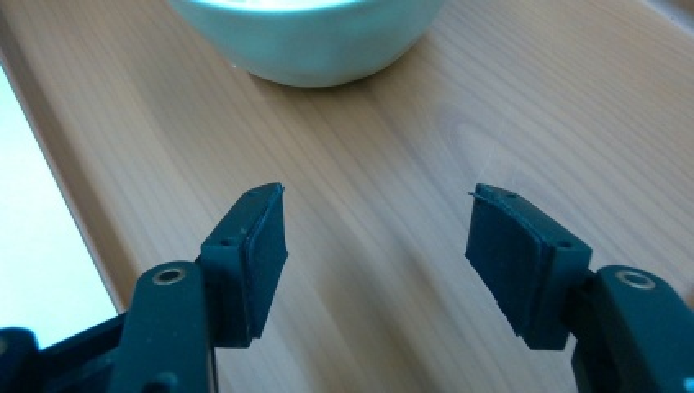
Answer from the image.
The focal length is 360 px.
Distance of the spot at pixel (243,82) from the lens? Round it. Answer in a sentence. Answer: The distance between the lens and the spot at pixel (243,82) is 16 cm.
Say whether the spot at pixel (321,295) is located less than 7 cm from the camera that shot this. Answer: No.
Does the camera see the spot at pixel (529,66) from a shorter distance than the spot at pixel (315,71)? Answer: No.
Could you estimate how far the spot at pixel (315,66) is from the camera? Round it. Answer in a sentence. Answer: The spot at pixel (315,66) lies at roughly 12 cm from the camera.
Where along the depth axis is the spot at pixel (387,58), counting from the camera? Round it. Answer in a sentence. Answer: The distance between the lens and the spot at pixel (387,58) is 13 cm.
For the log: distance between the spot at pixel (470,74) and the spot at pixel (315,71)? Round it. Answer in a sentence. Answer: Taking depth into account, the spot at pixel (470,74) and the spot at pixel (315,71) are 7 cm apart.
